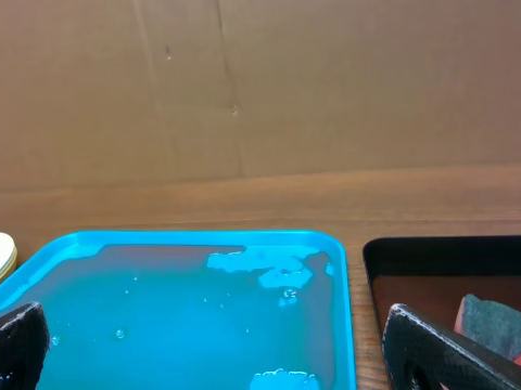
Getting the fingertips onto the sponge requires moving 21 cm to the right, 12 cm down and 12 cm forward.
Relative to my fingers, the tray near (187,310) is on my left.
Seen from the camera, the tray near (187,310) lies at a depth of 36 cm.
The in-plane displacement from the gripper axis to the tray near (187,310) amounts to 3 cm to the left and 19 cm down.
